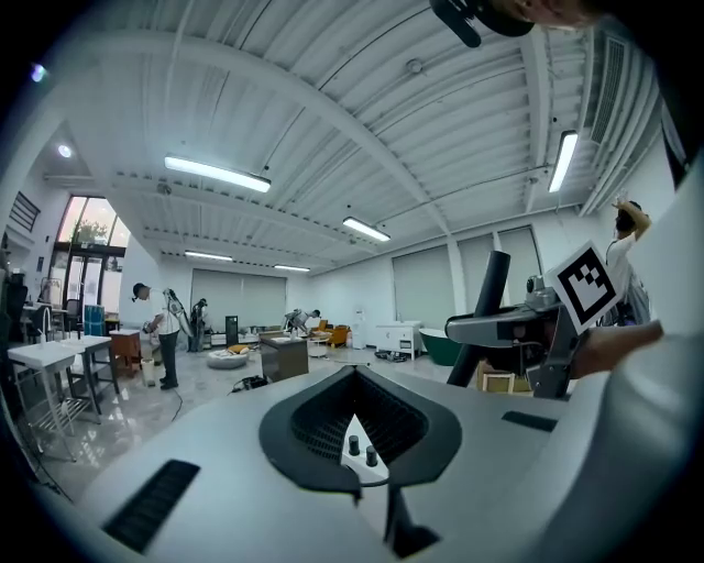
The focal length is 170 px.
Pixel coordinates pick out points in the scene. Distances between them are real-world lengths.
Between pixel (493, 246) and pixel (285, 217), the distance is 4.1m.
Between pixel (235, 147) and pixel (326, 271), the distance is 5.1m.
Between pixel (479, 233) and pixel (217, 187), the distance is 4.8m.
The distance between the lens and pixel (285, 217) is 2.7m.
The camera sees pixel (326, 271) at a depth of 6.3m.
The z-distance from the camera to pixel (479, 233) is 2.9m.
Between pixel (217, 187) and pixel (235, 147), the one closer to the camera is pixel (235, 147).
